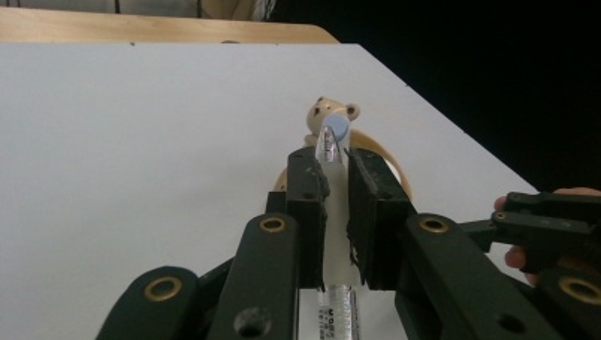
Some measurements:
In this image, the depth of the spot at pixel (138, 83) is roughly 30cm.
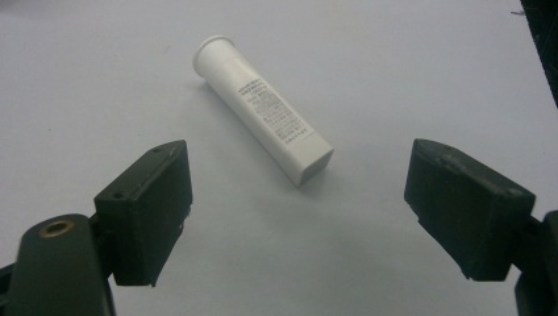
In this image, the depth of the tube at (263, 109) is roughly 13cm.
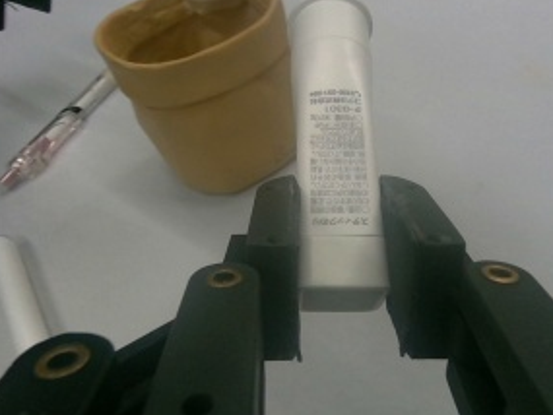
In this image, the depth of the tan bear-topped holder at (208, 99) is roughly 17cm.
